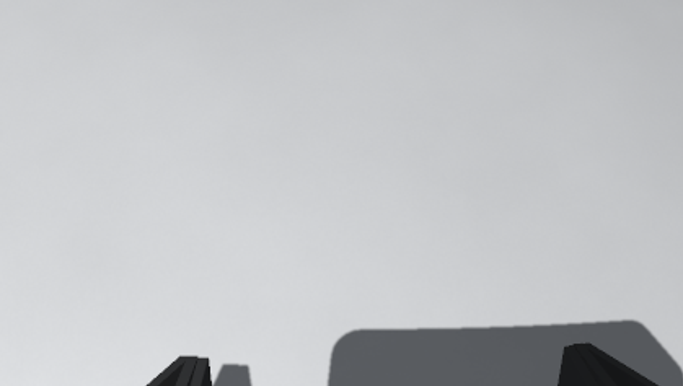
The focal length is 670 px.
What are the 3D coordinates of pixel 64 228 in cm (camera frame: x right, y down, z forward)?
(-6.3, 0.9, 14.5)

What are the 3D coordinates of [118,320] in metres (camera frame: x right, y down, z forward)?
(-0.047, 0.027, 0.135)

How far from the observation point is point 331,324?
0.139 m

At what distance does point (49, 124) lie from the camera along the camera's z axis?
0.159 m

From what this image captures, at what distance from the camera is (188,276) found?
142 millimetres

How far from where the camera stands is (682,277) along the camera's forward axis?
0.150 m

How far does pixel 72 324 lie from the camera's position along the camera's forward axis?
13.3 cm

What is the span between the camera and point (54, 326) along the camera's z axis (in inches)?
5.22

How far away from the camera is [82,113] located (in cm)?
16.1

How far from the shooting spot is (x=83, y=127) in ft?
0.522

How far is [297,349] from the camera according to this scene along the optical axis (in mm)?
135
